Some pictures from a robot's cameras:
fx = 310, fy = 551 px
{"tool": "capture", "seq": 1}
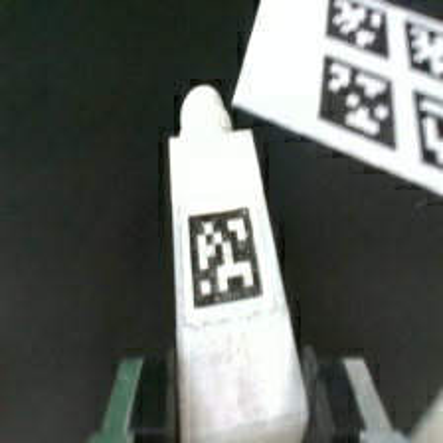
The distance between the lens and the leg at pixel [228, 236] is 9.9 cm.
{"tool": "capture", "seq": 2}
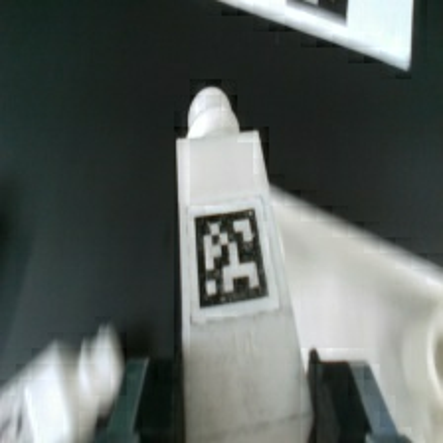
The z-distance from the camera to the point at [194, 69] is 23.5 cm.
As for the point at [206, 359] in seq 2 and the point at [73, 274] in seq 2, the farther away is the point at [73, 274] in seq 2.
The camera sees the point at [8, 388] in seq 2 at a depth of 19.3 cm.
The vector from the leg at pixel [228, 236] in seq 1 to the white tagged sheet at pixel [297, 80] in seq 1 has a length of 13.8 cm.
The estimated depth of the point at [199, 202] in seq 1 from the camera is 10.4 cm.
